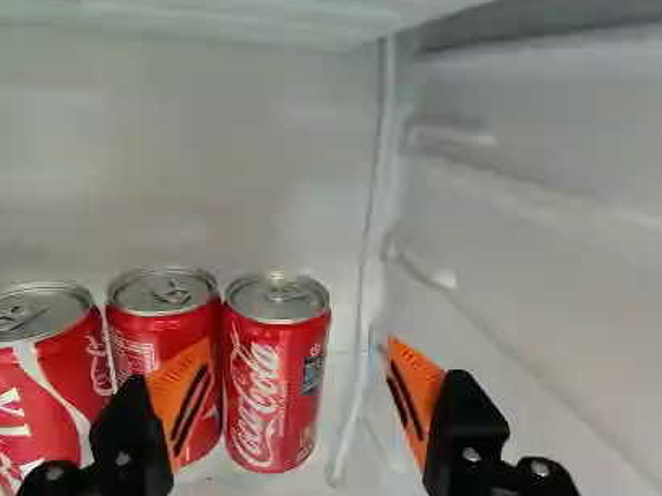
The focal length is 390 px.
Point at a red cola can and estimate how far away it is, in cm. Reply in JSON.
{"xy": [278, 378], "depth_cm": 19.0}
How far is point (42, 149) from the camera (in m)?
0.237
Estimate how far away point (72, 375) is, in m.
0.167
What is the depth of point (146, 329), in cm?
18.0
